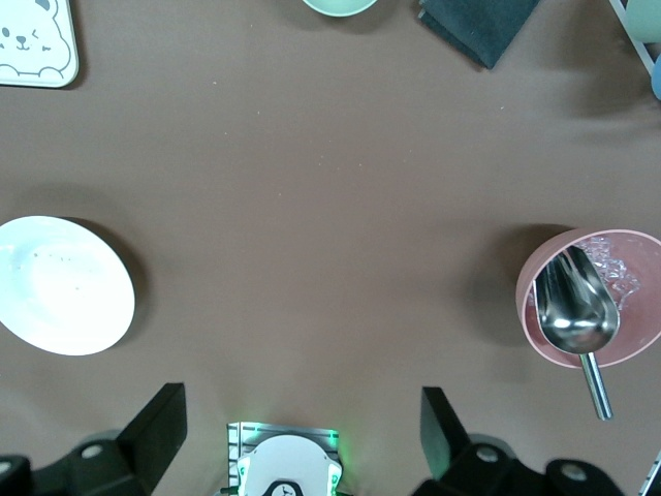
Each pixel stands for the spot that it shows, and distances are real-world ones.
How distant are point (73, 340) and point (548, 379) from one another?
0.778 meters

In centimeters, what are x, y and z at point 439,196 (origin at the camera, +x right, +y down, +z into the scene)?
(14.9, -7.4, 56.2)

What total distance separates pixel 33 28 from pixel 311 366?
603 mm

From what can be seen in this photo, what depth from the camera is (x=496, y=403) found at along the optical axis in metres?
0.683

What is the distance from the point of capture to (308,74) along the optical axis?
0.511 meters

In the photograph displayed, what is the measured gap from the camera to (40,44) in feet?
1.641

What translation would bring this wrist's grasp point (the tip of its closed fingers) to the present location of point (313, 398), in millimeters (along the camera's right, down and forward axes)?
(-23, 197, 524)

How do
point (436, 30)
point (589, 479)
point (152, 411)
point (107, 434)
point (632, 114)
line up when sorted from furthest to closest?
point (107, 434) > point (632, 114) > point (436, 30) > point (152, 411) > point (589, 479)

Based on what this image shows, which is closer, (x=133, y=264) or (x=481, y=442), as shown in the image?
(x=481, y=442)

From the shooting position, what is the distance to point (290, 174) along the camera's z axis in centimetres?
55.6

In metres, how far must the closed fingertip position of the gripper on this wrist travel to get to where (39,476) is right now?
0.089

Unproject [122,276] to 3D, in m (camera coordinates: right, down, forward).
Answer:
(-0.310, 0.039, 0.584)

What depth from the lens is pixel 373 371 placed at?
0.665 meters

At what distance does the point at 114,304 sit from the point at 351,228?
1.258 ft

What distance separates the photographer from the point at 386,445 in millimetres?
721

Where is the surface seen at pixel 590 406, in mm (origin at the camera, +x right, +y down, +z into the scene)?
(442, 270, 680)

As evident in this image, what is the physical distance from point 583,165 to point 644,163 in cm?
8.3

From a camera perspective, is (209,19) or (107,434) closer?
(209,19)

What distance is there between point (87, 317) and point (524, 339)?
698 millimetres

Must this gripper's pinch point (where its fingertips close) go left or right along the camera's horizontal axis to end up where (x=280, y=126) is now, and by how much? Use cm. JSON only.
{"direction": "left", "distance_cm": 6.0}

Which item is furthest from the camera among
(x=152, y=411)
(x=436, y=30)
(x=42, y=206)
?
(x=42, y=206)

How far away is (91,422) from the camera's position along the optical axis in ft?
2.353

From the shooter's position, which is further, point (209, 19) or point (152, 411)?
point (209, 19)

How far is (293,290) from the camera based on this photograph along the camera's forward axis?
2.026ft

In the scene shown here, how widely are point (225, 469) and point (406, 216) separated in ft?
1.914

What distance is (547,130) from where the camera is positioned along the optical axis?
0.528m

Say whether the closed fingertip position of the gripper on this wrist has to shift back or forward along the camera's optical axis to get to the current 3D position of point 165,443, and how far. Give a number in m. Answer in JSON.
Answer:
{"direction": "back", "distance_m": 0.032}
